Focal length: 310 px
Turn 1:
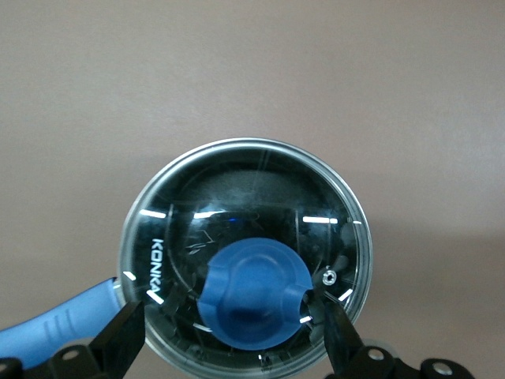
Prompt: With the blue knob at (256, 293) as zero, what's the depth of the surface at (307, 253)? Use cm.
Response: 3.8

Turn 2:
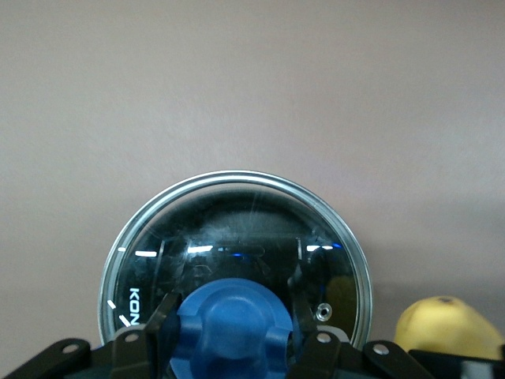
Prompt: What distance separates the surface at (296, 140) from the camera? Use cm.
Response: 28.5

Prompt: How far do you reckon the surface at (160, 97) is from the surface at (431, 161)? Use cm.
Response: 26.2

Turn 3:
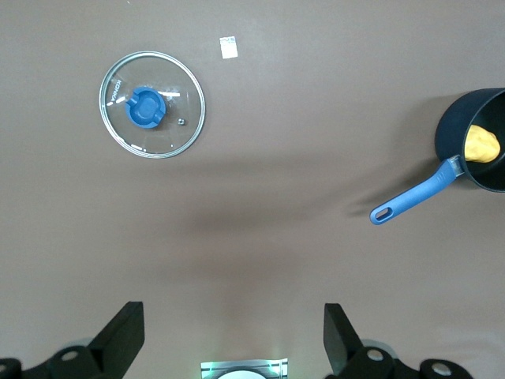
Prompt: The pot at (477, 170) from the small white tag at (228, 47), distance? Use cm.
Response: 47.6

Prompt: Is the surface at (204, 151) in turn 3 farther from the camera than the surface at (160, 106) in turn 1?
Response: yes

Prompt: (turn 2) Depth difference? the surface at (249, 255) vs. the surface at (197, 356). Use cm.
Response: 4.5

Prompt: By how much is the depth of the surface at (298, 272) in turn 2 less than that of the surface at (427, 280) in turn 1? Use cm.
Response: 12.6

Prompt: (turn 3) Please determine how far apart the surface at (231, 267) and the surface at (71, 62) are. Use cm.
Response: 45.0

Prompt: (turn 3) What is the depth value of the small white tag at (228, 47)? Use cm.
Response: 48.5

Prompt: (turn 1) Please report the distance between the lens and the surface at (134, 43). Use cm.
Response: 26.1

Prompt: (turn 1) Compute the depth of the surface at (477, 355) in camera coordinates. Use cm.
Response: 31.4

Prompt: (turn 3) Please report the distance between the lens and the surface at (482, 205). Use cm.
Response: 58.8

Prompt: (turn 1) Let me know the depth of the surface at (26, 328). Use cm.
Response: 18.2

